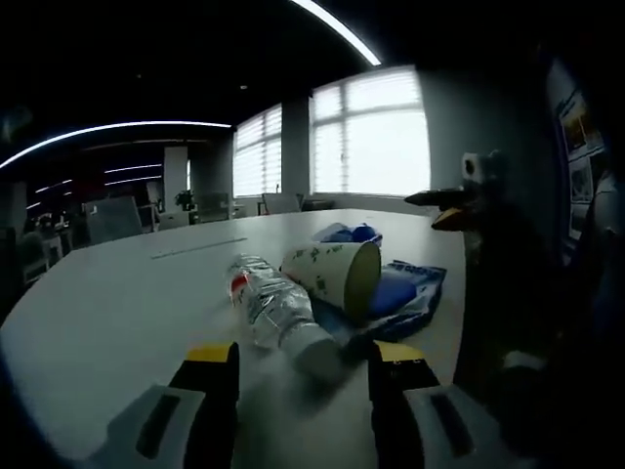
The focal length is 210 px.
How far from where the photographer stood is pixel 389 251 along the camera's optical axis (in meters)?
0.466

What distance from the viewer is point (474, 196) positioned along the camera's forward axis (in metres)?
0.252

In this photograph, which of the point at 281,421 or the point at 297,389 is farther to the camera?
the point at 297,389

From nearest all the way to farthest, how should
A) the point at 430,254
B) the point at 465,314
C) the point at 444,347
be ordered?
the point at 444,347 → the point at 465,314 → the point at 430,254

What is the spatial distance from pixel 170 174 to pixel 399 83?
586.6 cm

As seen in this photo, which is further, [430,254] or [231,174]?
[231,174]

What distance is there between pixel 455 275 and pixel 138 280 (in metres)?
0.583

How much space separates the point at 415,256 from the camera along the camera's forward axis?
0.425m

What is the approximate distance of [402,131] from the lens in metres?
2.052

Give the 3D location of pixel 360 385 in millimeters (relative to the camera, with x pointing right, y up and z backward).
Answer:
(37, -98, -122)

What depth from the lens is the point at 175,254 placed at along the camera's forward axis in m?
0.456

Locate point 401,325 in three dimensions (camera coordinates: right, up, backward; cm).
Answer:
(8.8, -7.3, -17.3)

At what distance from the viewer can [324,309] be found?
173 mm

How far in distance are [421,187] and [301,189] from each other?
1951 millimetres

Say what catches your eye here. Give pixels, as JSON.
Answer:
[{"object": "white worktop", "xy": [107, 313]}]

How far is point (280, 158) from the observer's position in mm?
3562

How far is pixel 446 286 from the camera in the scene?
0.872 ft

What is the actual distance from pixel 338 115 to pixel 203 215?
2.436m
